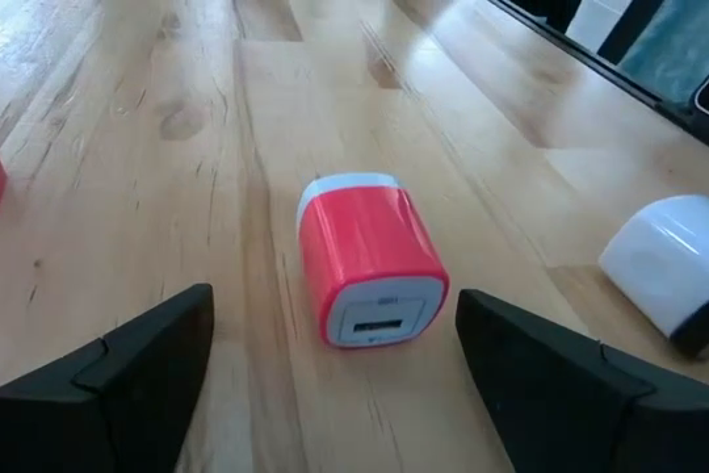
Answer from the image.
Seen from the wrist camera, the red-and-white adapter located at 370,263 is offset from the fingertips by 5 millimeters right.
To bring the jaws onto the red-and-white adapter located at 370,263 vertically in the wrist view, the gripper should travel 22 millimeters up.
